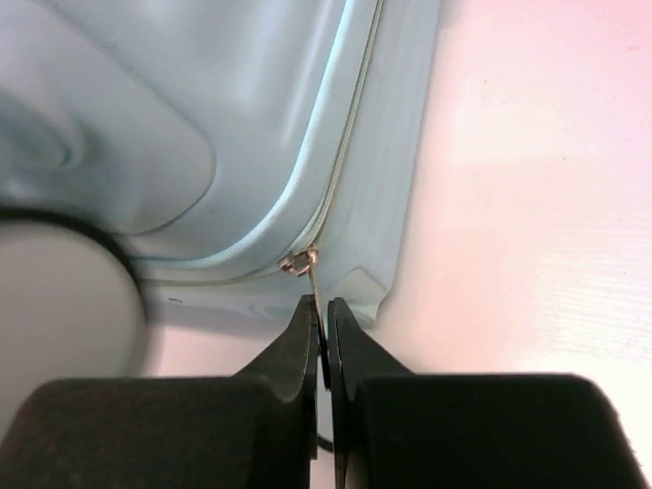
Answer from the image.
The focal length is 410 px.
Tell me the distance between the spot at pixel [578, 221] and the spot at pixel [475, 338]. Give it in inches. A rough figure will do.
3 inches

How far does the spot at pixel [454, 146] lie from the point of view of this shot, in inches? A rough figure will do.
11 inches

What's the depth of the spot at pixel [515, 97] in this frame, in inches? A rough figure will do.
10 inches

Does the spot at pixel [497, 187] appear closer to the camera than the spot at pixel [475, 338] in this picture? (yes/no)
No

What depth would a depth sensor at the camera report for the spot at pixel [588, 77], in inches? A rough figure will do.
10 inches

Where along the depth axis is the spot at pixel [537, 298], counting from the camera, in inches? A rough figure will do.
8 inches

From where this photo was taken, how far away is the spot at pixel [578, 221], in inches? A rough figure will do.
8 inches

